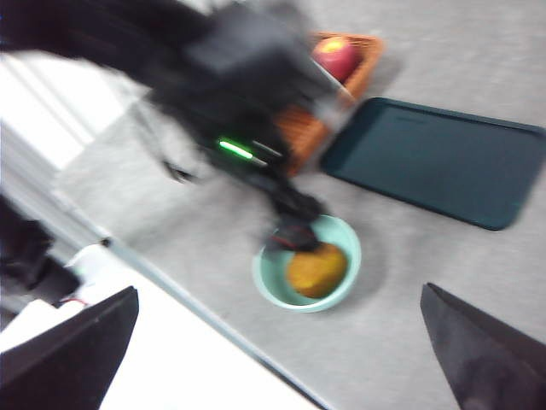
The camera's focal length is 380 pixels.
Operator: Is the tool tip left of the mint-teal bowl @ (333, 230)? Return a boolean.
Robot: True
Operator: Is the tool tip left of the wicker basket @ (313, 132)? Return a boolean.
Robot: True
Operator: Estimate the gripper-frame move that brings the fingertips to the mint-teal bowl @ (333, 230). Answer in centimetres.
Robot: 6.4 to the right, 12.5 down and 31.6 forward
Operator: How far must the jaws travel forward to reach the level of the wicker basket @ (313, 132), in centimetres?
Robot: 43.2
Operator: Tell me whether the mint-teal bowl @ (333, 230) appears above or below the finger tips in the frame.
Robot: Above
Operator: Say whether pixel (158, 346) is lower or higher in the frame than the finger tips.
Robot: Lower
